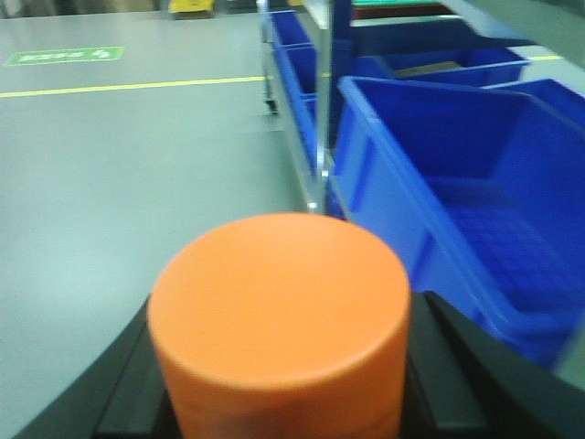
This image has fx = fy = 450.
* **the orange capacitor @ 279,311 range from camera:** 3.0 in
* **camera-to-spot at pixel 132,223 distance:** 70.2 in
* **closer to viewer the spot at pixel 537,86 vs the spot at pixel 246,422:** The spot at pixel 246,422
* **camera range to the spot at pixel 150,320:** 3.1 in
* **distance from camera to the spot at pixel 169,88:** 108.1 in
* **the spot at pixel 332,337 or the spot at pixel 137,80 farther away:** The spot at pixel 137,80
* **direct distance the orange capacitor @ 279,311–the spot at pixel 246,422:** 0.7 in
